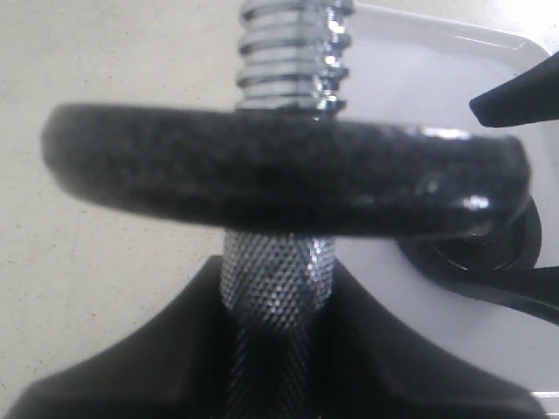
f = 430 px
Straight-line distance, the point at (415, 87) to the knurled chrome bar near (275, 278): 25.2 cm.
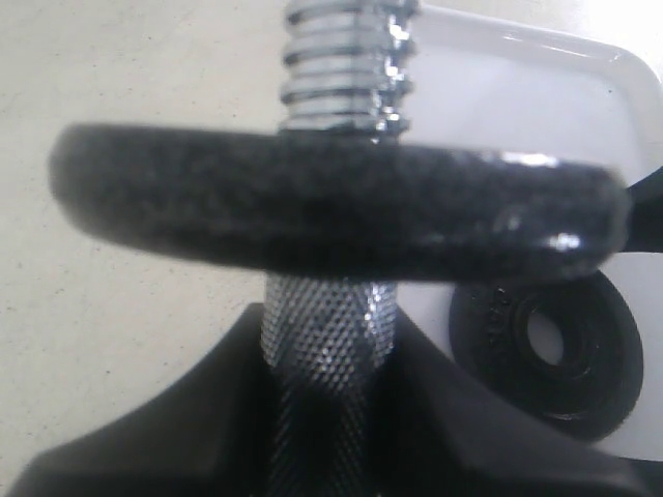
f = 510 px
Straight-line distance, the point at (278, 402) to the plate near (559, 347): 18.9 cm.
